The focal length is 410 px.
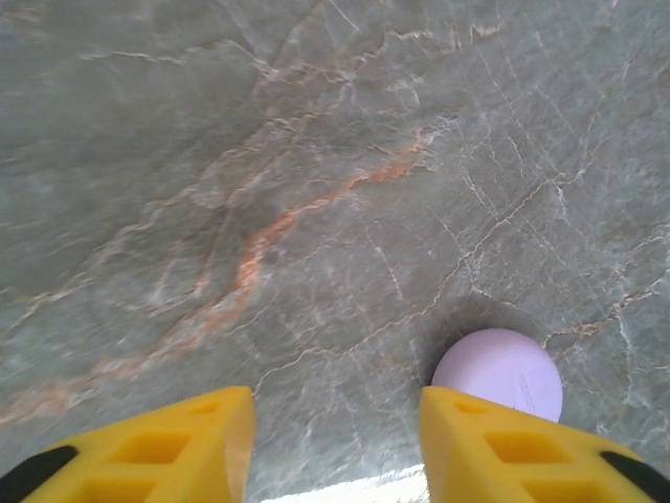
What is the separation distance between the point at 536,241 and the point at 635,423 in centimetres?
9.7

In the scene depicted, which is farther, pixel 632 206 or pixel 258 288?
pixel 632 206

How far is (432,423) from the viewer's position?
0.08 metres

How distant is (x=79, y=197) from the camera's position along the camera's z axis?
12.9 centimetres

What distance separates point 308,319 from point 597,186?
0.436ft

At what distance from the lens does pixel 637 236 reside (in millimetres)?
177

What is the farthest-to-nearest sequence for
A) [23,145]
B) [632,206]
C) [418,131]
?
[632,206]
[418,131]
[23,145]

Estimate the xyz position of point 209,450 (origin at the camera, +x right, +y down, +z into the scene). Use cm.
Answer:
(-1.8, 3.0, 6.2)

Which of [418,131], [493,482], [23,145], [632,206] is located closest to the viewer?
[493,482]

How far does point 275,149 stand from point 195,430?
0.10m

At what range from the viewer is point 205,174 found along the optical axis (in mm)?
137

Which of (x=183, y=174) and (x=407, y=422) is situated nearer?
(x=183, y=174)

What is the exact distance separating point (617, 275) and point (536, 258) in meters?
0.04

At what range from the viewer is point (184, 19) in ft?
0.44

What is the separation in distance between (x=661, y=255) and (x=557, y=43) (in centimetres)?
10.3

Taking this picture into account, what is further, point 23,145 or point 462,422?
point 23,145

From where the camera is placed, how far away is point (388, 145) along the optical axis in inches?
5.93

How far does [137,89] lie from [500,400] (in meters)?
0.16

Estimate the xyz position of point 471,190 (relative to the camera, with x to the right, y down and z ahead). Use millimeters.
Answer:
(55, -24, 159)

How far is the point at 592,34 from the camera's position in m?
0.17

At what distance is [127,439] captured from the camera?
0.06 meters

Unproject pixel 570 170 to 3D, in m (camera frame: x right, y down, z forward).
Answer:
(0.099, -0.034, 0.168)

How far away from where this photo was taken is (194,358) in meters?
0.14
